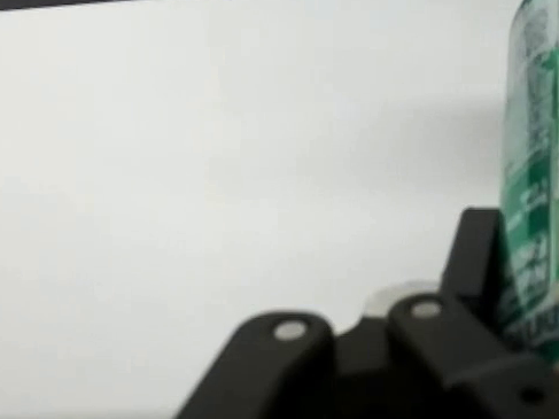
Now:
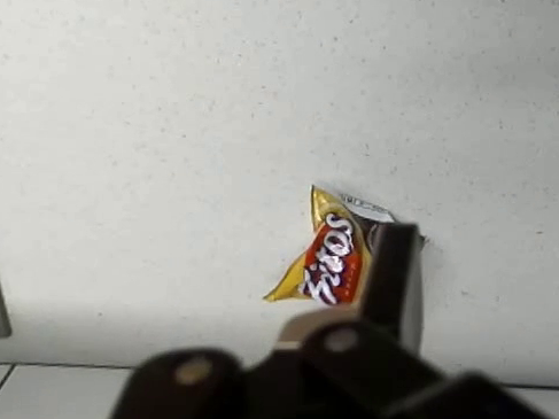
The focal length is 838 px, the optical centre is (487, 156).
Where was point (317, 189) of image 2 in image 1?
out of view
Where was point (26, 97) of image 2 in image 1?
out of view
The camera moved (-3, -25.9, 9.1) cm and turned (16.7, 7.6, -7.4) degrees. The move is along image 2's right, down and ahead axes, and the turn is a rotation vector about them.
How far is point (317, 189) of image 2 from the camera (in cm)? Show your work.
Same point in image 1: out of view, so can't triangulate
Depth ≈ 70.3 cm
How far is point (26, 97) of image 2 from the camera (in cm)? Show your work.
Same point in image 1: out of view, so can't triangulate
Depth ≈ 69.3 cm
